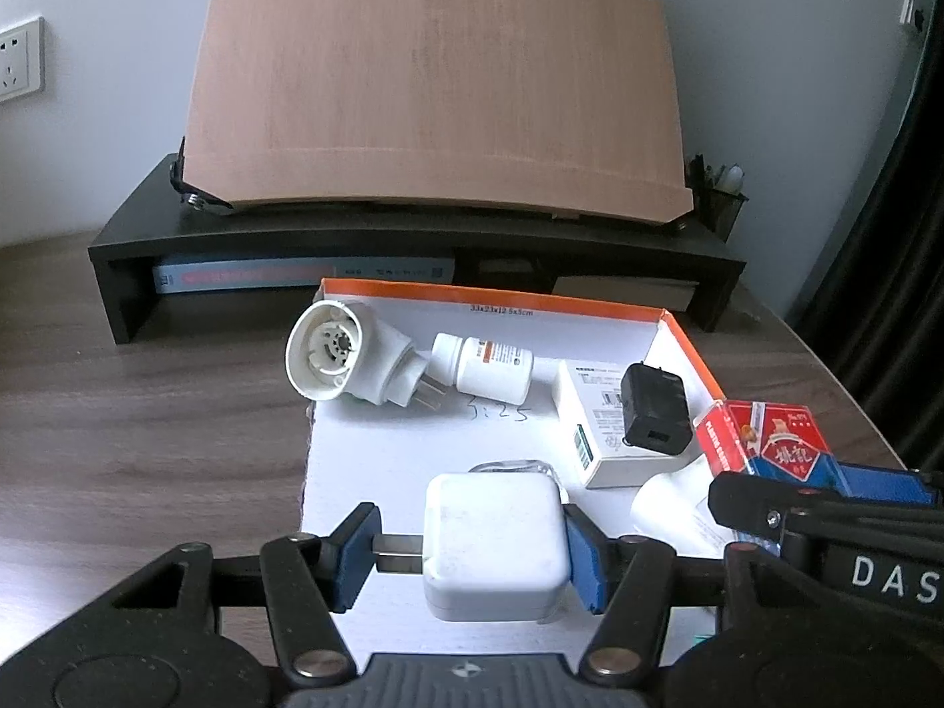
With y pointing up, when moving the mouse from the white bottle at (x=485, y=368) to the white charger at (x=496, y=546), is the vertical offset positive or negative?
negative
Suppose someone stood far beyond both objects, looking straight back toward the camera. Which would be farther from them, the white bottle at (x=485, y=368) or the white charger?
the white charger
If this photo were turned upside down, which would then appear higher in it: the white charger or the white bottle at (x=485, y=368)?
the white charger
